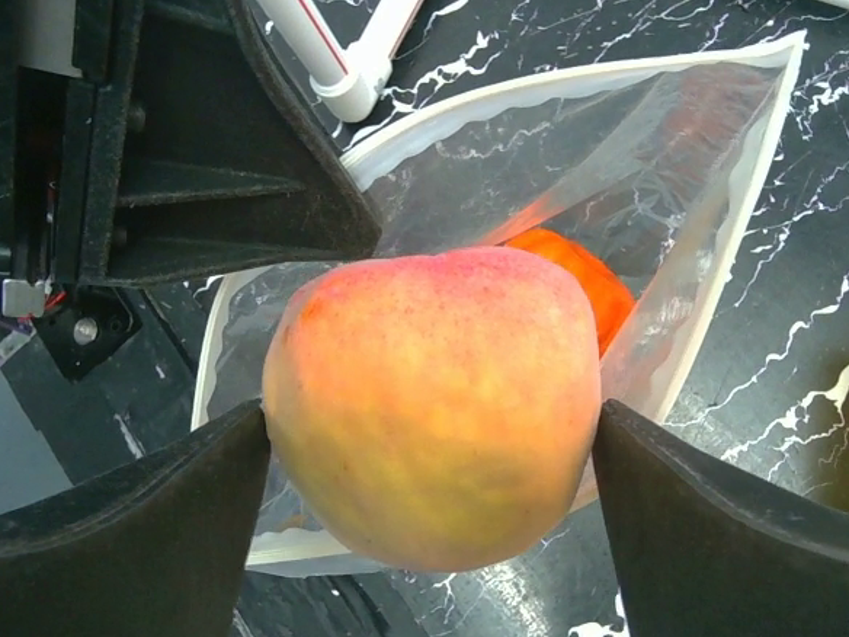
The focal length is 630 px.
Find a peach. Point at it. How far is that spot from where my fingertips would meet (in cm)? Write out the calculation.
Where the fingertips would meet: pixel (403, 404), depth ~ 14.9 cm
Peach: pixel (429, 387), depth ~ 12.9 cm
Forward = object depth - fingertip depth = 12.9 - 14.9 = -2.0 cm
Right of the fingertips ~ 0.6 cm
Down from the fingertips ~ -0.6 cm
Distance = sqrt(forward**2 + right**2 + down**2) = sqrt((-2.0)**2 + 0.6**2 + (-0.6)**2) = 2.2 cm
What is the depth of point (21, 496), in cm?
45.6
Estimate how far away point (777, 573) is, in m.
0.068
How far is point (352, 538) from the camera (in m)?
0.149
